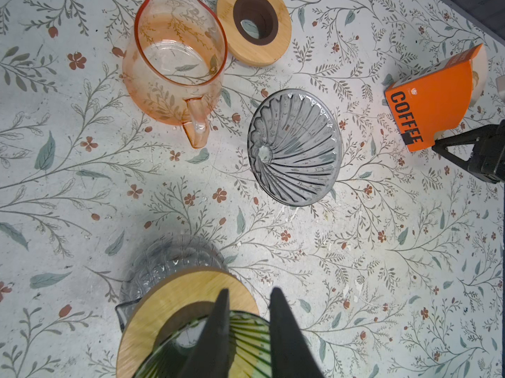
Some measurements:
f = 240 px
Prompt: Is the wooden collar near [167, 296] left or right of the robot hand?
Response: left

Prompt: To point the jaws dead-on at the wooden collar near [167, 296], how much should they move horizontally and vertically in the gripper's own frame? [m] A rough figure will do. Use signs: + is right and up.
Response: [-0.05, -0.06]

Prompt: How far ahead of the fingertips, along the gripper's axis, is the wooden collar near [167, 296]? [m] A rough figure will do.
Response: 0.05

